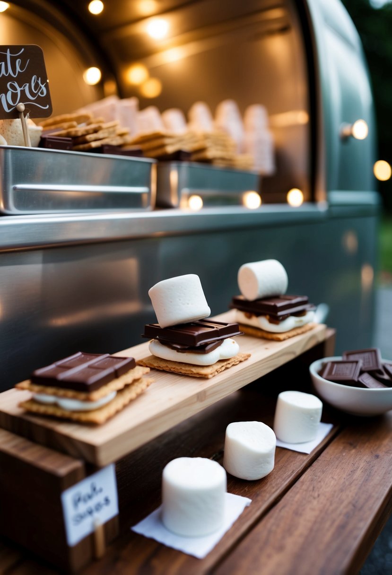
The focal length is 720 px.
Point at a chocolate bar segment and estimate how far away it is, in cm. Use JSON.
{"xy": [83, 372], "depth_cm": 35.3}
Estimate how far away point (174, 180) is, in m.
0.59
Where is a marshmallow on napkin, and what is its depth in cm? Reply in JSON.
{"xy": [193, 496], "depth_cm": 34.3}
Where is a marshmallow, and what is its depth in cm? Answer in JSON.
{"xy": [195, 358], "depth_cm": 40.4}
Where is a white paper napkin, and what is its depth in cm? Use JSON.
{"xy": [191, 543], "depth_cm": 34.7}
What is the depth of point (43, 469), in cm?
32.3
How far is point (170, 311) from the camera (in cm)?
40.3
